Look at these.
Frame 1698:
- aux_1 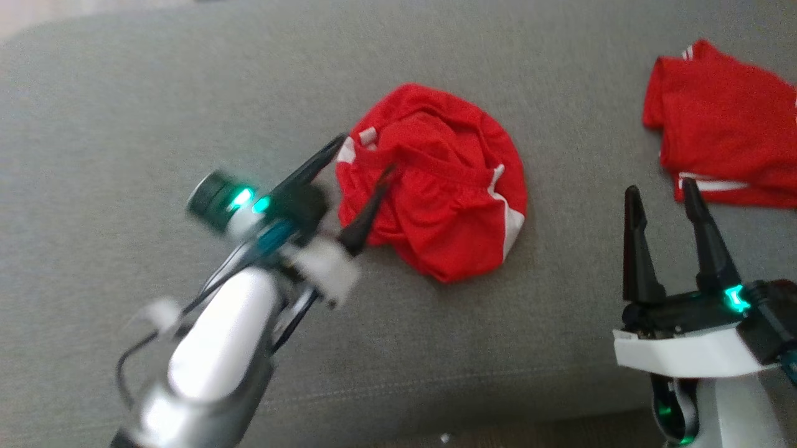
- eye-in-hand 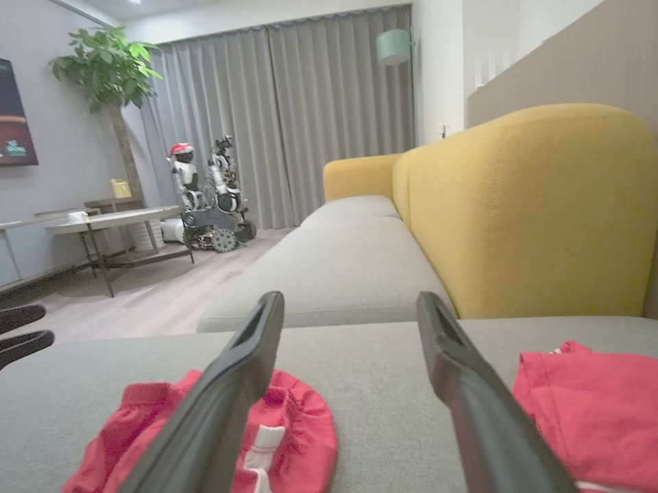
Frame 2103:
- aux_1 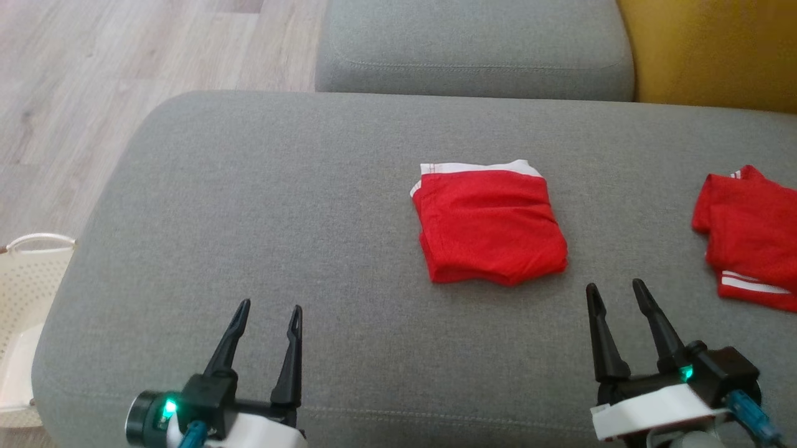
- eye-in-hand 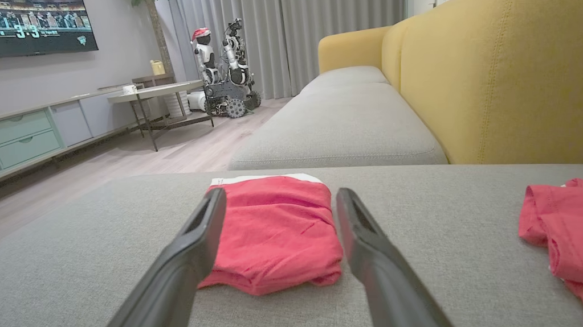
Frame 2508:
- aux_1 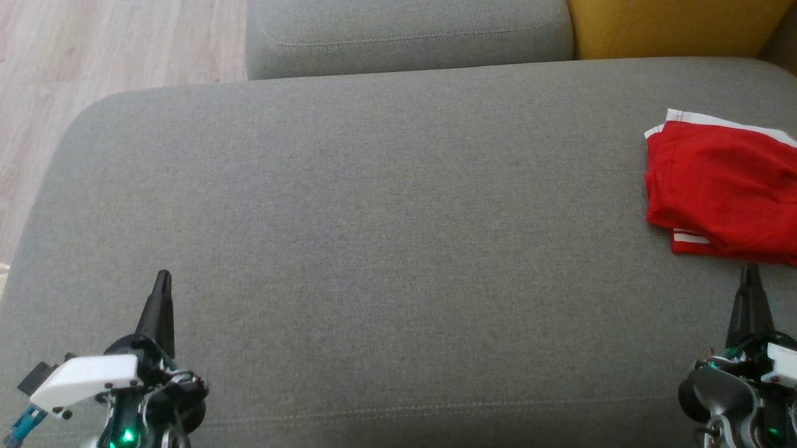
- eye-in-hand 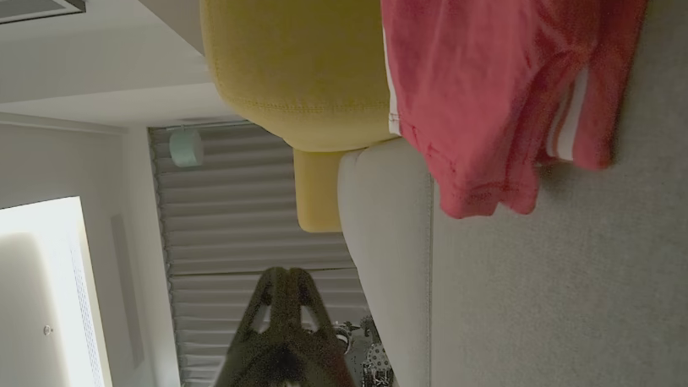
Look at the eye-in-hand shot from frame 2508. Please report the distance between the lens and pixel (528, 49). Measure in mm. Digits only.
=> 177
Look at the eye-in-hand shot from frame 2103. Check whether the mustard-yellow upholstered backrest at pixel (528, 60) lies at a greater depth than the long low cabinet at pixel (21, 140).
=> No
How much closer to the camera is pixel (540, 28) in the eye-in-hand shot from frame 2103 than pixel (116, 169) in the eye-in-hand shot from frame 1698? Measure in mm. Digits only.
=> 2932
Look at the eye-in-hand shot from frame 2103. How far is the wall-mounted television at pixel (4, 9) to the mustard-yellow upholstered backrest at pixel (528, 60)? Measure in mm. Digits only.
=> 2948
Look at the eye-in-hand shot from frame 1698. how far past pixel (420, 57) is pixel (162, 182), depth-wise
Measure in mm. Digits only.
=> 1059
